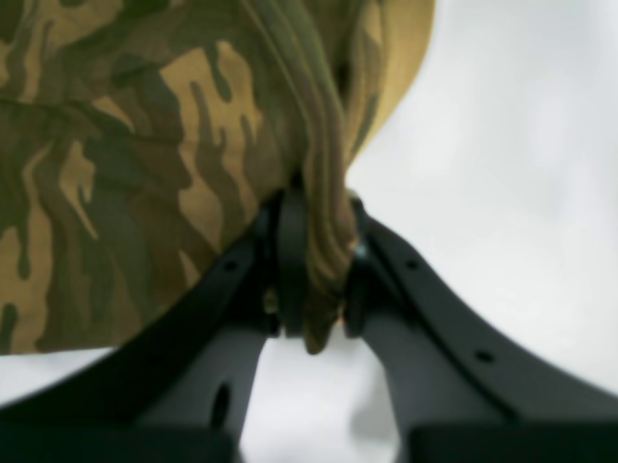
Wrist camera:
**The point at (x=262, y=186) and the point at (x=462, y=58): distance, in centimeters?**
7.6

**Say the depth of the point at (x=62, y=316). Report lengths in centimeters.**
12.6

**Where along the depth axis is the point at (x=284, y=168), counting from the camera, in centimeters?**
10.8

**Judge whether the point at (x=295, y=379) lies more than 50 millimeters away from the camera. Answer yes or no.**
yes

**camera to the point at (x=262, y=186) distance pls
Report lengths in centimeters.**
11.2

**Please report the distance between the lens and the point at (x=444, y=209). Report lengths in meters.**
0.111

